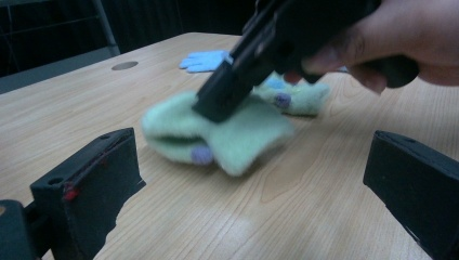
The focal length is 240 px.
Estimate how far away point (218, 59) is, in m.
0.390
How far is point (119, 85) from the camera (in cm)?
37.1
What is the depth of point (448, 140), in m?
0.192
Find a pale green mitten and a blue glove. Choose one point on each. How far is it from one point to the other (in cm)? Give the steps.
Pale green mitten: pixel (195, 141), depth: about 17.0 cm
Blue glove: pixel (201, 62), depth: about 39.3 cm
Difference across the image: about 12.3 cm
Depth difference = 39.3 - 17.0 = 22.3 cm
Distance = sqrt(difference across the image^2 + depth difference^2) = sqrt(12.3^2 + 22.3^2) = 25.5 cm
